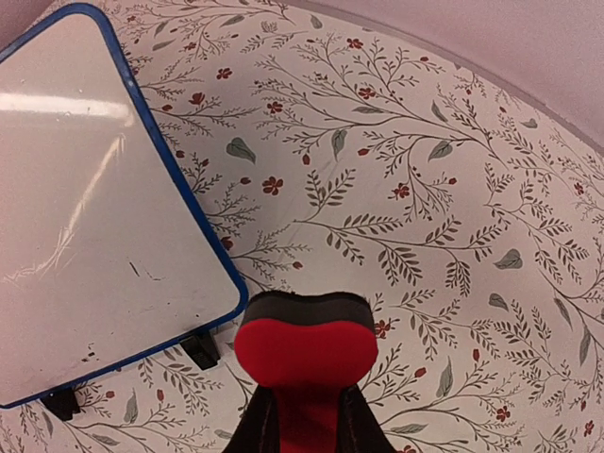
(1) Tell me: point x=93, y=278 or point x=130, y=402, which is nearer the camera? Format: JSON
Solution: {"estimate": "point x=93, y=278"}
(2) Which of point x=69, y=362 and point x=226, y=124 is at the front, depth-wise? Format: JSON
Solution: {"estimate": "point x=69, y=362"}
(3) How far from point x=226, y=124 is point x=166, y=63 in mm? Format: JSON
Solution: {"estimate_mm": 125}
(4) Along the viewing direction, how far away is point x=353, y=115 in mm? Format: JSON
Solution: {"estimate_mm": 283}
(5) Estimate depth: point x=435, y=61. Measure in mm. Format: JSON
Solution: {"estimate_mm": 308}
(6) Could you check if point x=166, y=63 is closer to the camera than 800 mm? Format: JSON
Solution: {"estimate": true}
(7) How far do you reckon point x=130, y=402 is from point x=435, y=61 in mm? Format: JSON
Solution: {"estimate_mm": 446}
